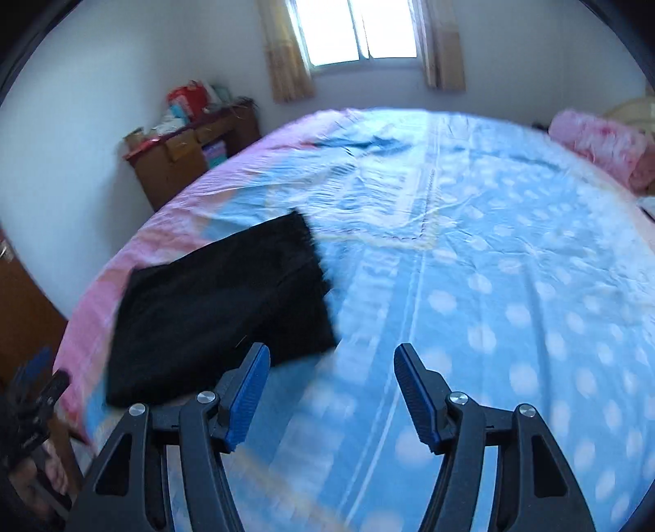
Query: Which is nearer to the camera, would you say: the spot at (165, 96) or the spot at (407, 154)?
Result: spot at (407, 154)
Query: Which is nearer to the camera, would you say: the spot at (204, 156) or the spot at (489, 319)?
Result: spot at (489, 319)
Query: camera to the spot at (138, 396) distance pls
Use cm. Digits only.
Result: 18.8
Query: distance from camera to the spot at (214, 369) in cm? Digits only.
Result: 20.6
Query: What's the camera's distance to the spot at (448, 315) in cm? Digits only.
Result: 23.1
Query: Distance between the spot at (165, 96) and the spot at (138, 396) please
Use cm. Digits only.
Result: 264.5
